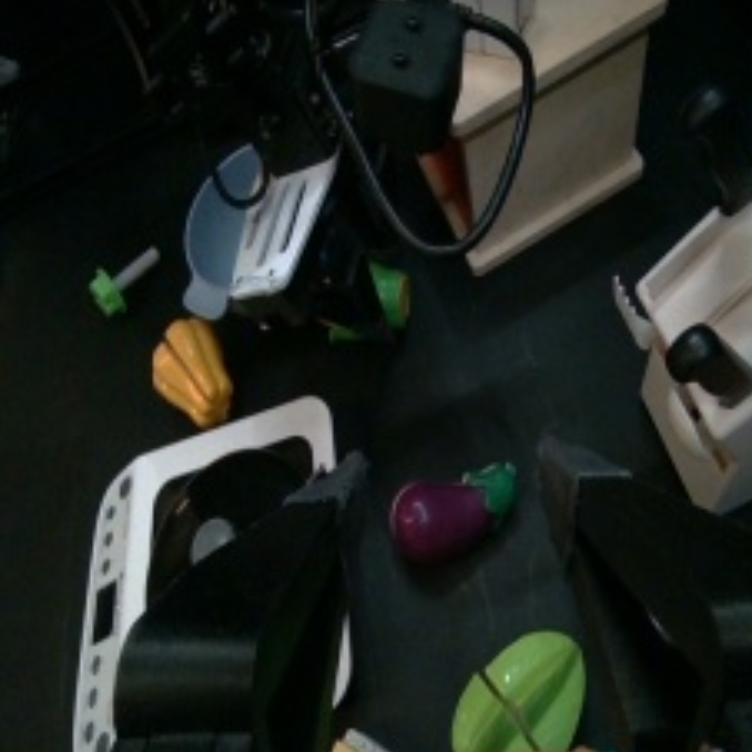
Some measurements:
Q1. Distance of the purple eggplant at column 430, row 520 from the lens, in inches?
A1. 12.0 inches

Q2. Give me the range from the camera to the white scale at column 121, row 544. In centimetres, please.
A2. 33.7 centimetres

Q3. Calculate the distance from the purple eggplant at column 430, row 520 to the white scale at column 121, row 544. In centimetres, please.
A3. 20.5 centimetres

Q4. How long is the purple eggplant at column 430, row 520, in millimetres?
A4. 73 millimetres

